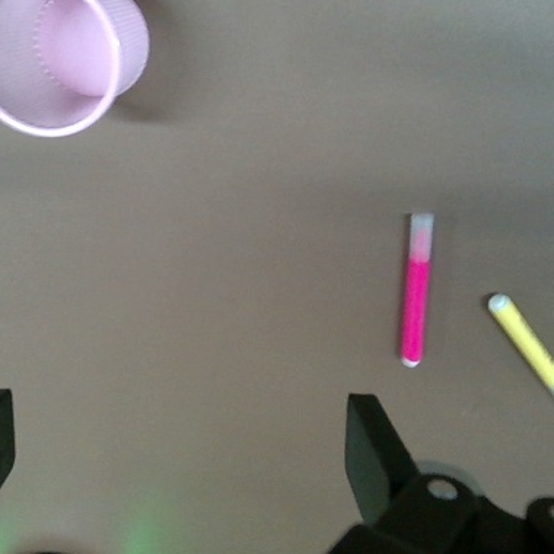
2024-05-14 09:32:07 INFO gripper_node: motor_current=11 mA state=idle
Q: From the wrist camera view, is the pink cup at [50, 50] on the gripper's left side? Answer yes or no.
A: yes
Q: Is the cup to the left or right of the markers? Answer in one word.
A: Left
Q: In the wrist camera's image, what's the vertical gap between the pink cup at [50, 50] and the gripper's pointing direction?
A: 15.6 cm up
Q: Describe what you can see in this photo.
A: A plain greyish-brown surface is seen from above, with a pale pink cup lying at the top left and two marker-like sticks, one bright pink and one yellow, on the right. Black gripper parts reach in from the bottom and left edges, and there is a faint green glow near the bottom left.
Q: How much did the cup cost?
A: The photo can't show what the cup cost, so I can't tell.
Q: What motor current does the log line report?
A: 11 mA
